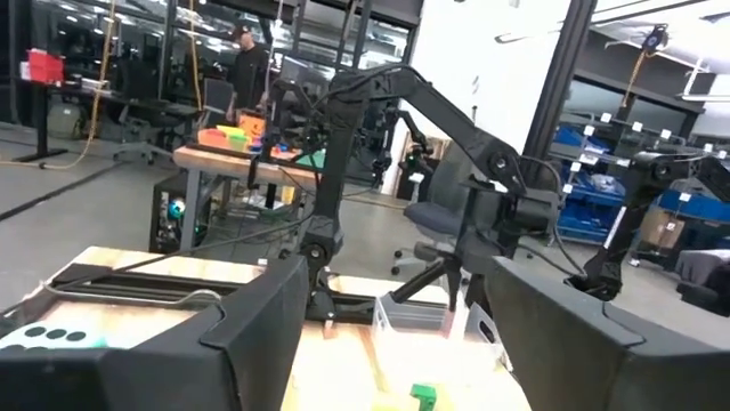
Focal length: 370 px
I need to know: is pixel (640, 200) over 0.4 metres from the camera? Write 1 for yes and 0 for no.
1
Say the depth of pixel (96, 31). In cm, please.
373.8 centimetres
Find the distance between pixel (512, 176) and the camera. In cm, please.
54.4 centimetres
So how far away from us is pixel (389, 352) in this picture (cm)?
58.3 centimetres
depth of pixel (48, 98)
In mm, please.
3612 millimetres
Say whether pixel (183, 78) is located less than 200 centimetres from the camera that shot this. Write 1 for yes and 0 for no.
0
